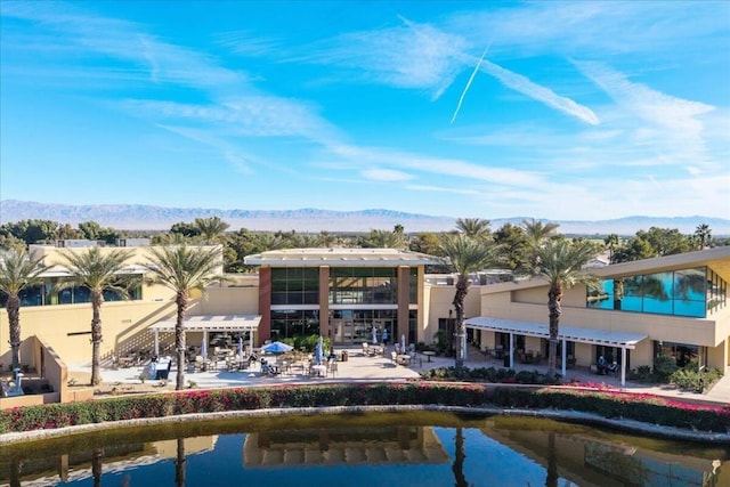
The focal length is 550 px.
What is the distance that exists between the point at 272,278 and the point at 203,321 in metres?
4.70

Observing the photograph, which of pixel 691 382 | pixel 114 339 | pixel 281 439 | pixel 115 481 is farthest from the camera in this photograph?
pixel 114 339

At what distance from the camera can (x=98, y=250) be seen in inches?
1057

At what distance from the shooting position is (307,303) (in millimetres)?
33250

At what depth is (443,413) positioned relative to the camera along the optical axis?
23.1 meters

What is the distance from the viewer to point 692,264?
1011 inches

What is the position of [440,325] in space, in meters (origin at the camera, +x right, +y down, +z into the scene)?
(4.75, 5.15, 34.25)

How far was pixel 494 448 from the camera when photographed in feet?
65.3

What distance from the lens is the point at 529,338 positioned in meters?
31.0

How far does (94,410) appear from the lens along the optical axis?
69.6 ft

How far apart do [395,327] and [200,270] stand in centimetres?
1364

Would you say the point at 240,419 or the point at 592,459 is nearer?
the point at 592,459

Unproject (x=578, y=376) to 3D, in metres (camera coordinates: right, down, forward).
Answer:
(10.54, 6.58, 26.92)

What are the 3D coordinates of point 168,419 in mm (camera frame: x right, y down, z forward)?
(-7849, 7007, 21797)

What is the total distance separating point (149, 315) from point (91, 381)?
686 cm

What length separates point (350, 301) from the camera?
110 ft

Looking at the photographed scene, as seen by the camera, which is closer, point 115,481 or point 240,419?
point 115,481

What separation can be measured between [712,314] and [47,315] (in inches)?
1298

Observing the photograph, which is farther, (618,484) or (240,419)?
(240,419)

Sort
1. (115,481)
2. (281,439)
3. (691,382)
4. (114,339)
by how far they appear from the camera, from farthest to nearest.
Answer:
(114,339)
(691,382)
(281,439)
(115,481)

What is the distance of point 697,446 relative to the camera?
1983 cm

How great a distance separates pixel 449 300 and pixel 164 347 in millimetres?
17160

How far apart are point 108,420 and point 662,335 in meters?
24.8
